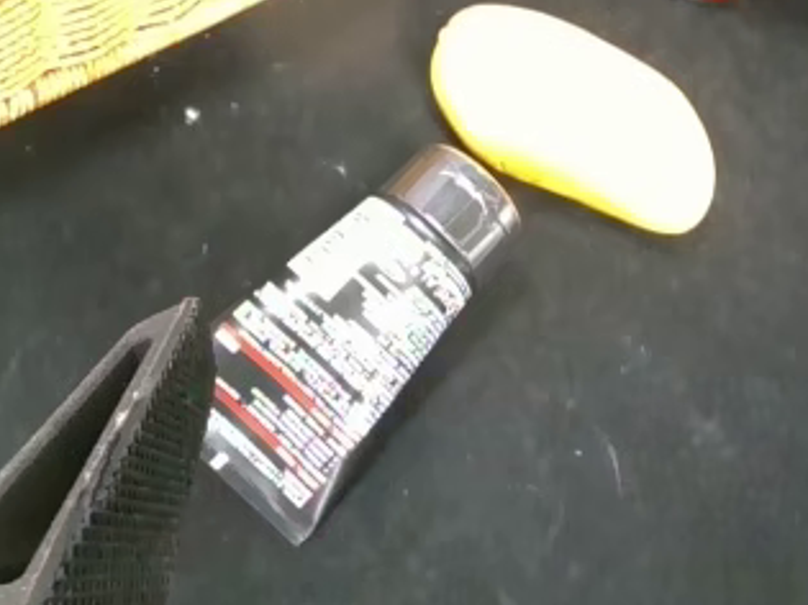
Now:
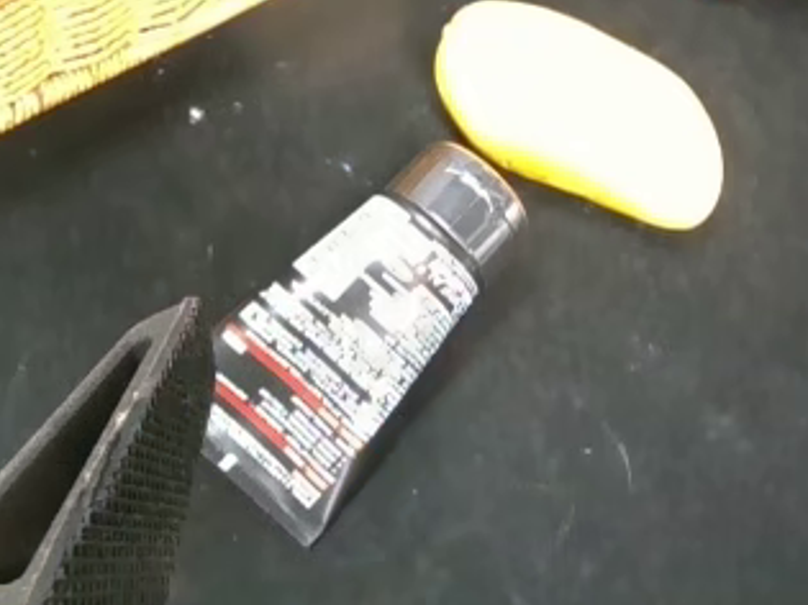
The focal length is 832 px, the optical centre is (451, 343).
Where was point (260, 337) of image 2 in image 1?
[253, 336]
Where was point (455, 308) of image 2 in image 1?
[448, 310]
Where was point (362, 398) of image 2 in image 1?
[355, 398]
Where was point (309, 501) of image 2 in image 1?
[300, 500]
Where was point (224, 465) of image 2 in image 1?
[215, 463]
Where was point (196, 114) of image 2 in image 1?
[192, 113]
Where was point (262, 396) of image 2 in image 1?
[255, 395]
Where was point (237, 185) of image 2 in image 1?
[231, 184]
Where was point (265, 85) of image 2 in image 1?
[260, 85]
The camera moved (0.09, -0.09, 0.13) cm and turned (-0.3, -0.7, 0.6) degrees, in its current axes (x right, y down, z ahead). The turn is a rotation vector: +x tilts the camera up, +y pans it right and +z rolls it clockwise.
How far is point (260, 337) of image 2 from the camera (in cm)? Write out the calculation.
Same point in image 1: (253, 336)
Lens distortion: small
Corrected for the turn = (253, 336) rotated by (0.3, 0.7, -0.6) degrees = (264, 334)
Parallax in x = 264 - 260 = 4 px, too small to triangulate
Estimated depth ≈ 26.3 cm
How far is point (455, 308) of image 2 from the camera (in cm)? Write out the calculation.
Same point in image 1: (448, 310)
Lens distortion: small
Corrected for the turn = (448, 310) rotated by (0.3, 0.7, -0.6) degrees = (458, 306)
Parallax in x = 458 - 455 = 3 px, too small to triangulate
Estimated depth ≈ 26.9 cm
